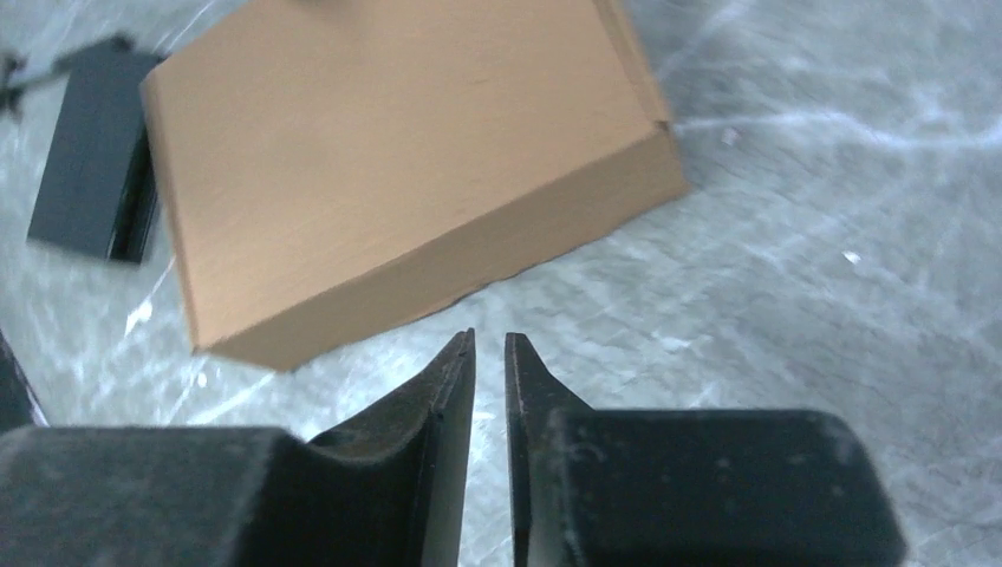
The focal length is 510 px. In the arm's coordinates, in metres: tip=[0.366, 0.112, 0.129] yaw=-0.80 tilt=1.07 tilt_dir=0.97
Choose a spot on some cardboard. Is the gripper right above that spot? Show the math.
Cardboard: pixel (405, 144)
Spot straight below the gripper: (580, 355)
Gap right in the image ≈ -0.066 m
Gap up in the image ≈ 0.096 m
Image right, in the arm's axes = (cos(yaw), sin(yaw)) = (cos(-0.80), sin(-0.80)) = (0.697, -0.717)
Image up, in the arm's axes = (-sin(yaw), cos(yaw)) = (0.717, 0.697)
Move = gap right × image right + gap up × image up = -0.066 × (0.697, -0.717) + 0.096 × (0.717, 0.697) = (0.023, 0.114) m
Target = tip + move = (0.366, 0.112) + (0.023, 0.114) = (0.389, 0.226) m
Length of the move = √(0.023² + 0.114²) = 0.116 m
Lined up (within 0.02 m)? 0.116 ≥ 0.02, so no
